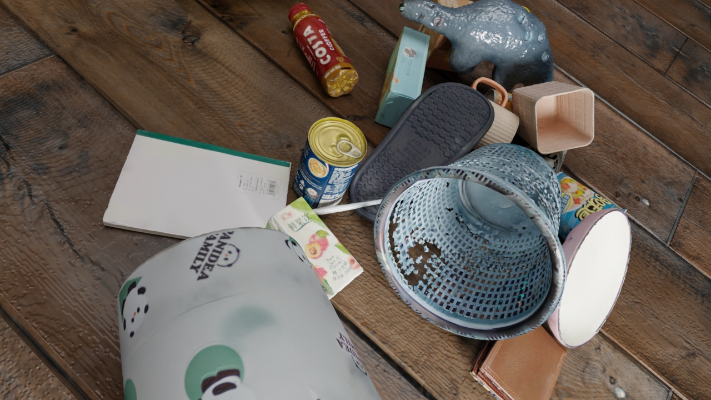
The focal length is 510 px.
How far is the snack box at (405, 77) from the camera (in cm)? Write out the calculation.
Opposite edges: (415, 30), (392, 126)
True span ~ 16.4 cm
Span in the image = sqrt((415 - 392)**2 + (126 - 30)**2) = 99 px
Distance from the camera = focal length * true span / span in the image = 510 * 16.4 / 99 = 84.5 cm
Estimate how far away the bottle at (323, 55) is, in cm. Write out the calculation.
Opposite edges: (294, 4), (348, 93)
True span ~ 17.1 cm
Span in the image = sqrt((348 - 294)**2 + (93 - 4)**2) = 104 px
Distance from the camera = focal length * true span / span in the image = 510 * 17.1 / 104 = 83.9 cm
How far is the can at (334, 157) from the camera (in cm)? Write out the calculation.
Opposite edges: (349, 121), (306, 201)
True span ~ 12.1 cm
Span in the image = sqrt((349 - 306)**2 + (201 - 121)**2) = 91 px
Distance from the camera = focal length * true span / span in the image = 510 * 12.1 / 91 = 67.8 cm
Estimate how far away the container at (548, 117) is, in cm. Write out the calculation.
Opposite edges: (513, 111), (594, 111)
True span ~ 13.0 cm
Span in the image = 594 - 513 = 81 px
Distance from the camera = focal length * true span / span in the image = 510 * 13.0 / 81 = 81.9 cm
